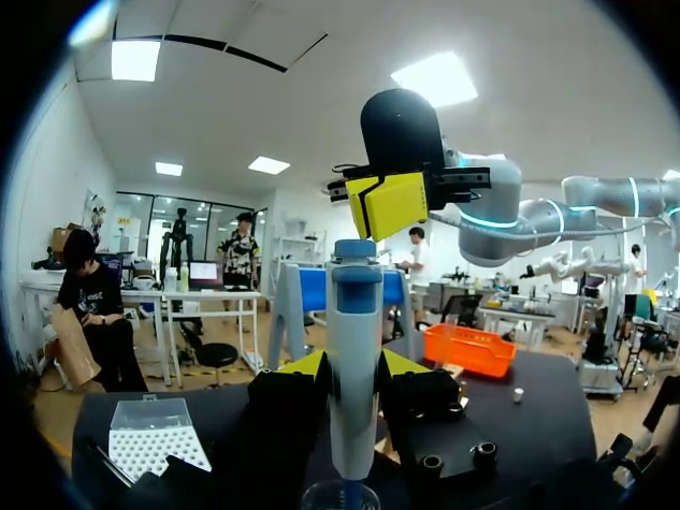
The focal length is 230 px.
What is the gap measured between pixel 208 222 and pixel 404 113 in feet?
19.453

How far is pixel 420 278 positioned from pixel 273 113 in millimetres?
2837

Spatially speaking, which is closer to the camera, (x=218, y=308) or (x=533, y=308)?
(x=533, y=308)

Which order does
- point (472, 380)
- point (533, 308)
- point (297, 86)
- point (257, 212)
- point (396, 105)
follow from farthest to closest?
point (257, 212), point (297, 86), point (533, 308), point (472, 380), point (396, 105)

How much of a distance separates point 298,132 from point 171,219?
4.001 metres

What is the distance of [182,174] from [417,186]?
5248 mm

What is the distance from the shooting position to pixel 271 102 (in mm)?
1962

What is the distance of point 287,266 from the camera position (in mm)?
336

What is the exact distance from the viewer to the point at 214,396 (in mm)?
335

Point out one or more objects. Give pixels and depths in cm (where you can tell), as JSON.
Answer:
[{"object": "pipette", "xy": [353, 319], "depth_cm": 9.4}, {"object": "beaker", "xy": [341, 497]}]

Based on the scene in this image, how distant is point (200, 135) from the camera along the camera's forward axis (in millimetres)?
2460

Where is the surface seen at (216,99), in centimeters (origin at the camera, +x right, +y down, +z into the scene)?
(-134.9, -169.0, 176.2)

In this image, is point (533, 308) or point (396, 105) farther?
point (533, 308)

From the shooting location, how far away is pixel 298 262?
16.370 feet

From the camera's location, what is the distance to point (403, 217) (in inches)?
4.00

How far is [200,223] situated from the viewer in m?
4.873

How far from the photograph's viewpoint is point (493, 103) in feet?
4.714

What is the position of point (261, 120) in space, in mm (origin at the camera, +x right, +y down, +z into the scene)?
(-964, -1632, 2305)
